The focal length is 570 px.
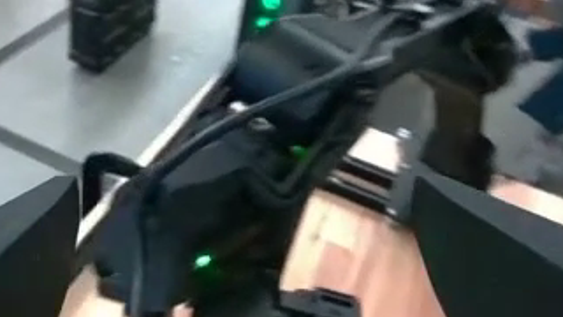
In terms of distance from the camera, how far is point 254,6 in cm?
232.4

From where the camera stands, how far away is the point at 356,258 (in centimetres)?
76.9

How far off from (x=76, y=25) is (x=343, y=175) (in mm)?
1714

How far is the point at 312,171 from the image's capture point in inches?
12.26

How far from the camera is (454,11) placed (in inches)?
16.41

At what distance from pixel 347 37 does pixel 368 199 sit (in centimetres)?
52.6

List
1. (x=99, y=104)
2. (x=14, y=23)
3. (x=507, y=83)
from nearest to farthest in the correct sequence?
(x=507, y=83)
(x=99, y=104)
(x=14, y=23)

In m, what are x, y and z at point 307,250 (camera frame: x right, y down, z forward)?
(0.029, 0.117, 0.761)

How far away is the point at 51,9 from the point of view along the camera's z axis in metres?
2.66

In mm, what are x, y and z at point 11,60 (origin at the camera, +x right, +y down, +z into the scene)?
(-1164, -417, 2296)

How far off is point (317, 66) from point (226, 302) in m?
0.15

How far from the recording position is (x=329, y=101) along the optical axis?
0.30m

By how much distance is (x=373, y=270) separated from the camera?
0.76 metres

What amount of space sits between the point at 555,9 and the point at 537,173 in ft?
2.76

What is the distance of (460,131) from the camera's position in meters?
0.63

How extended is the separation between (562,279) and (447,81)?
43.9cm

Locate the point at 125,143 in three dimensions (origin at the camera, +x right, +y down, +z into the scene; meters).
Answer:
(-0.581, -0.055, 2.071)

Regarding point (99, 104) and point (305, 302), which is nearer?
point (305, 302)

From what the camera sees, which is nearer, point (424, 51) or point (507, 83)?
point (424, 51)

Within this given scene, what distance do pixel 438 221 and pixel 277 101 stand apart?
199 mm

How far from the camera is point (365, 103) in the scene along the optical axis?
31.8 cm

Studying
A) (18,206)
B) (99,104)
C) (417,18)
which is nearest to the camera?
(18,206)
